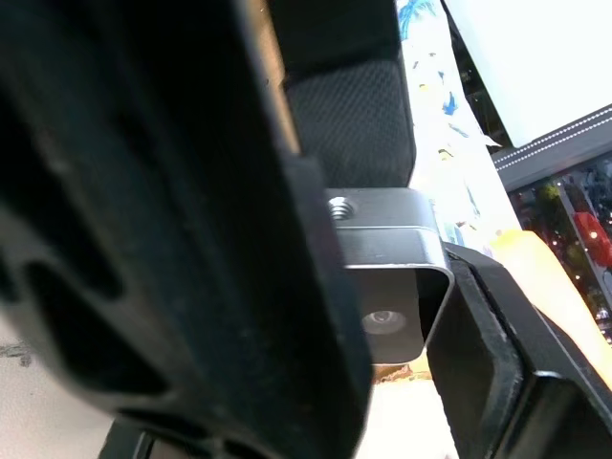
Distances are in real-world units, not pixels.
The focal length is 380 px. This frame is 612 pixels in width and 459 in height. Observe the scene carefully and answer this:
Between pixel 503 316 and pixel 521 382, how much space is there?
11mm

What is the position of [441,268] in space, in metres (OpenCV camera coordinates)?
(0.025, 0.007, 0.068)

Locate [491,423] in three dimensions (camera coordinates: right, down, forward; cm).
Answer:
(3.1, 3.1, 6.0)

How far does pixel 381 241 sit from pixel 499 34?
3.126ft

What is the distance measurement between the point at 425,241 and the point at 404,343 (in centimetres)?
2.8

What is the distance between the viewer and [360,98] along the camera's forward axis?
8.7 cm

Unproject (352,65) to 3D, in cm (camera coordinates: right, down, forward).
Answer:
(1.2, -3.7, 8.6)

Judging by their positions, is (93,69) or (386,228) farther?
(386,228)

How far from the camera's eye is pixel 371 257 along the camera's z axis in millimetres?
68

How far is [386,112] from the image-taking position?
0.085 meters

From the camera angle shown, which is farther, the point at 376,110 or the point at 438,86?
the point at 438,86

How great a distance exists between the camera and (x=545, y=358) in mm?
58

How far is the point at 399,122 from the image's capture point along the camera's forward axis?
8.5cm

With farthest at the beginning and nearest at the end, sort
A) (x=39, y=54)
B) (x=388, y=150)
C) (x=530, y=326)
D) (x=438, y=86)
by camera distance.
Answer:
1. (x=438, y=86)
2. (x=388, y=150)
3. (x=530, y=326)
4. (x=39, y=54)

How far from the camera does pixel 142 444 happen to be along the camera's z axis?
0.062 meters

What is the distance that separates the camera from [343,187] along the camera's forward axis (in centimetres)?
8.8

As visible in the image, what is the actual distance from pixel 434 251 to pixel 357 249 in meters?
0.014

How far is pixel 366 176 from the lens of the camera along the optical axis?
0.087 meters

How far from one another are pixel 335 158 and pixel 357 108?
0.043 ft

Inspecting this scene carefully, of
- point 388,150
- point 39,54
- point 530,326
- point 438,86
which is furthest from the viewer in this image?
point 438,86

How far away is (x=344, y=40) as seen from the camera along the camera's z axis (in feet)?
0.276

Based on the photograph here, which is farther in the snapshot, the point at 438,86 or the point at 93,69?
the point at 438,86
